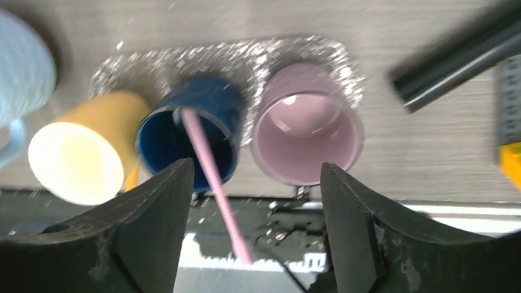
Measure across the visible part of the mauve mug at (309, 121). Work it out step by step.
Actual span ≈ 8.4 cm
Opposite edges: (253, 149), (347, 103)
Span in the image = √((347 − 253)² + (149 − 103)²) = 105 px
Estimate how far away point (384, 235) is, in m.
0.074
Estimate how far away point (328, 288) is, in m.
0.317
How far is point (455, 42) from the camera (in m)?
0.305
